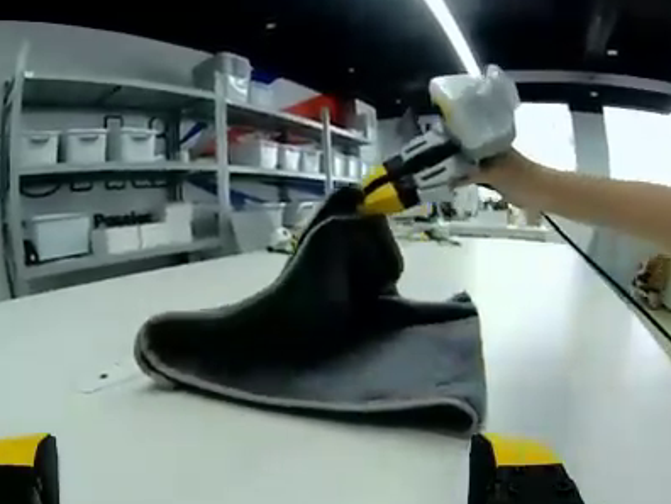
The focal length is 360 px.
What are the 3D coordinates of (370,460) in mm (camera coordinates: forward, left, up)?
(208, -28, -134)

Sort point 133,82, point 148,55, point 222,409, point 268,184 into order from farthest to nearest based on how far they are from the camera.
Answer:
1. point 268,184
2. point 148,55
3. point 133,82
4. point 222,409

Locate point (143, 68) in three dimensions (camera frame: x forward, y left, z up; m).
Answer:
(2.513, 1.563, 1.651)

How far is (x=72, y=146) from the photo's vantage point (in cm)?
163.8

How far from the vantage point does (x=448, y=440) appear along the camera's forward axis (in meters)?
0.228

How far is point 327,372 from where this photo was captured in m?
0.318

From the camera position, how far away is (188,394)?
0.283m

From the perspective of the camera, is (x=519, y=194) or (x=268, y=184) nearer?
(x=519, y=194)

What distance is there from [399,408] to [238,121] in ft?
11.273

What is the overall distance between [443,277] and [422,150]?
511 mm

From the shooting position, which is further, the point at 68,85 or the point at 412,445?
the point at 68,85

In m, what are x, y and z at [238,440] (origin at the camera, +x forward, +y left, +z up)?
(0.225, 0.065, -0.134)

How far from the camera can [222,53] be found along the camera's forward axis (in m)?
2.545

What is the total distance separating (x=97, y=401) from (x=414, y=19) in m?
4.301

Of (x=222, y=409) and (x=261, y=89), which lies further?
(x=261, y=89)

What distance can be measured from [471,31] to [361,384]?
4758mm

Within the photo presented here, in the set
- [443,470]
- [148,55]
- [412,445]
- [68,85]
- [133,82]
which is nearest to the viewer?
[443,470]

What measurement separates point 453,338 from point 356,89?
554.3 centimetres

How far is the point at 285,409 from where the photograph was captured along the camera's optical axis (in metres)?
0.271

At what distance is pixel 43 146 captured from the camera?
4.870 feet

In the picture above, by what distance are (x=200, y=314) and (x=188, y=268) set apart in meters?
0.764

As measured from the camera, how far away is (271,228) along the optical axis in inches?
110.16

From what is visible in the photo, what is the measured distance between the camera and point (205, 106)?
104.39 inches
